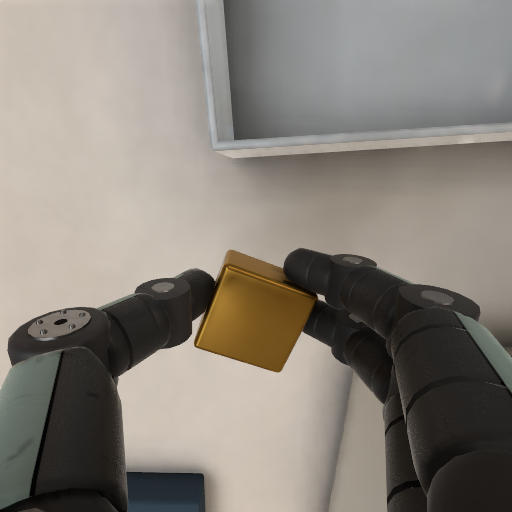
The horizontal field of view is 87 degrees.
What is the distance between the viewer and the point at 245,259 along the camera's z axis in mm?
145

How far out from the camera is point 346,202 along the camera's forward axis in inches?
9.30

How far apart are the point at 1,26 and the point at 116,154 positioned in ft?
0.365

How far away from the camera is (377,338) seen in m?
0.118

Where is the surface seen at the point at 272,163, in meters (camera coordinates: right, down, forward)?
(0.014, -0.078, 0.226)

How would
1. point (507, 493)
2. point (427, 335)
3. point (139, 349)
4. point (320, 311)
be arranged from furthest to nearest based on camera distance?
point (320, 311), point (139, 349), point (427, 335), point (507, 493)

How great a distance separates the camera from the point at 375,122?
8.39 inches

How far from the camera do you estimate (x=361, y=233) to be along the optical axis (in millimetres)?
245

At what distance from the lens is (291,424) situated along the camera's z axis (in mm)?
319

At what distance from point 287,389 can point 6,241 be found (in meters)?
0.316

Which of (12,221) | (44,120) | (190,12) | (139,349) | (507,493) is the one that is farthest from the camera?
(12,221)

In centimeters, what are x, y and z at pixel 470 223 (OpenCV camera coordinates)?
(19.4, -2.9, 24.3)

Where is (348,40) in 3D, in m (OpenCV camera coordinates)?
(0.067, -0.157, 0.196)

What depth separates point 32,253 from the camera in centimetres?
25.0

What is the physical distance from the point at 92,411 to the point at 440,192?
0.278 m

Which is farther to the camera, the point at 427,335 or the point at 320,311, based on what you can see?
the point at 320,311

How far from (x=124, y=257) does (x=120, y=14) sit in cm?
18.7

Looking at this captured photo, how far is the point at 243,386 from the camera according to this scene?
0.986ft

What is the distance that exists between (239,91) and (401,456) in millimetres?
230

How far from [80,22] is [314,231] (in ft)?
0.781

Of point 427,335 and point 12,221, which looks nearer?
point 427,335

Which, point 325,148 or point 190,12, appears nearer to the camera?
point 325,148

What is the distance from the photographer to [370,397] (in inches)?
9.28
